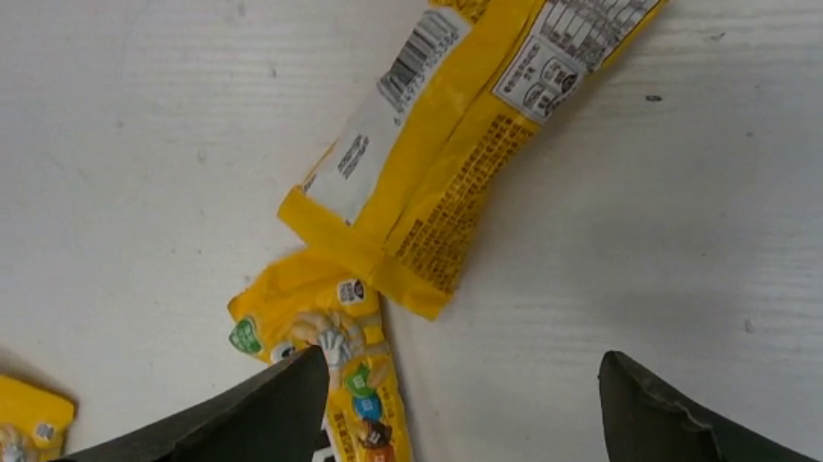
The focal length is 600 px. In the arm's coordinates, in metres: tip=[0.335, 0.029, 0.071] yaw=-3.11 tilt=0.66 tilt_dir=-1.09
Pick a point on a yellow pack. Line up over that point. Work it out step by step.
Yellow pack: at (536, 5)
Going straight down, the gripper lands at: (522, 302)
Offset right in the image ≈ 0.009 m
Offset up in the image ≈ 0.087 m
Image right, in the arm's axes = (cos(yaw), sin(yaw)) = (cos(-3.11), sin(-3.11)) = (-1.000, -0.032)
Image up, in the arm's axes = (-sin(yaw), cos(yaw)) = (0.032, -1.000)
Move = offset right · image right + offset up · image up = 0.009 · (-1.000, -0.032) + 0.087 · (0.032, -1.000) = (-0.006, -0.087) m
Target = tip + move = (0.335, 0.029) + (-0.006, -0.087) = (0.329, -0.058) m
Length of the move = √((-0.006)² + (-0.087)²) = 0.087 m
Lined up already (within 0.02 m)? 0.087 ≥ 0.02, so no
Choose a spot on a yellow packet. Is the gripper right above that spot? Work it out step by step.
Yellow packet: at (35, 415)
Going straight down, the gripper lands at: (522, 302)
Offset right in the image ≈ -0.248 m
Offset up in the image ≈ -0.084 m
Image right, in the arm's axes = (cos(yaw), sin(yaw)) = (cos(-3.11), sin(-3.11)) = (-1.000, -0.032)
Image up, in the arm's axes = (-sin(yaw), cos(yaw)) = (0.032, -1.000)
Move = offset right · image right + offset up · image up = -0.248 · (-1.000, -0.032) + (-0.084) · (0.032, -1.000) = (0.245, 0.092) m
Target = tip + move = (0.335, 0.029) + (0.245, 0.092) = (0.580, 0.121) m
Length of the move = √(0.245² + 0.092²) = 0.262 m
Lined up (within 0.02 m)? 0.262 ≥ 0.02, so no
